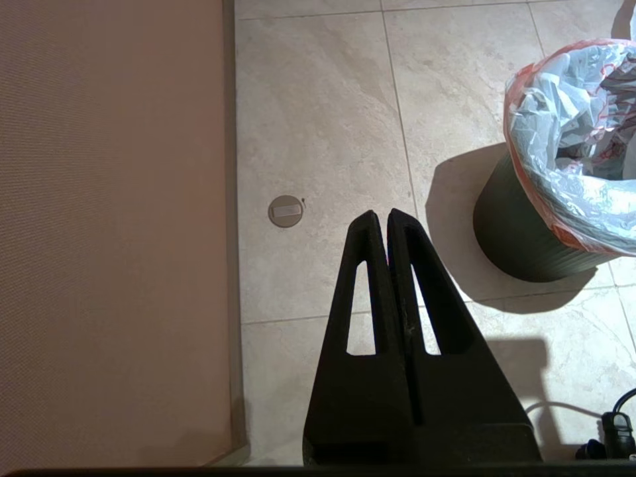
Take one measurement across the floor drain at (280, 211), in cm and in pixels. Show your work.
True size: about 5.7 cm
Opposite edges: (268, 211), (302, 211)
Apparent size = 302 - 268 = 34 px
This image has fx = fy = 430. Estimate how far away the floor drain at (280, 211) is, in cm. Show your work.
Depth = focal length * true size / apparent size = 430 * 5.7 / 34 = 72.1 cm
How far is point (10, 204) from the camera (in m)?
0.249
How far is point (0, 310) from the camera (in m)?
0.230
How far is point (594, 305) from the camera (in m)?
0.681
